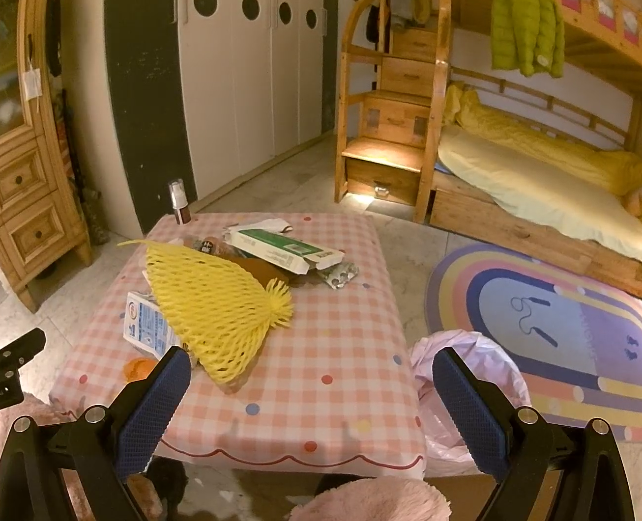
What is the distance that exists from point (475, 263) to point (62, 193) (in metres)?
1.775

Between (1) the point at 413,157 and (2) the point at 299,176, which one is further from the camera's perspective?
(2) the point at 299,176

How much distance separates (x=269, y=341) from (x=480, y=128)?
2.097m

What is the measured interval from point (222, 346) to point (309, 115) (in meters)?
2.366

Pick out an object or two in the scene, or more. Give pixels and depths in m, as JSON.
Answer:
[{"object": "pink bag", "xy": [500, 372], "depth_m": 0.507}, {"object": "green-and-white box", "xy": [283, 245], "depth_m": 0.431}]

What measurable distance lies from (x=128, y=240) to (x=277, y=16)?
5.318ft

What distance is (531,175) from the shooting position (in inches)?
46.56

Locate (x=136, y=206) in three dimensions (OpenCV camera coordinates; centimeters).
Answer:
(-79.6, -23.7, 112.3)

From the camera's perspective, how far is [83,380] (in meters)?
0.276

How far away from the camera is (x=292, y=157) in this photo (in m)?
2.204

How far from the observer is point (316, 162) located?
6.916 feet

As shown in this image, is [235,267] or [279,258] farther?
[279,258]

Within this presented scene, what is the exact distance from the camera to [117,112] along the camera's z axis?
867mm

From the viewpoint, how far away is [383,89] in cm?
177.5

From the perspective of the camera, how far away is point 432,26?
5.492 ft

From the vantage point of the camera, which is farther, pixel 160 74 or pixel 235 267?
pixel 160 74

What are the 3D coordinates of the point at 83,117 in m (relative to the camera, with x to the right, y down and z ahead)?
(-1.052, -0.652, 0.929)

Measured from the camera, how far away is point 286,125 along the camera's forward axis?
6.653 feet
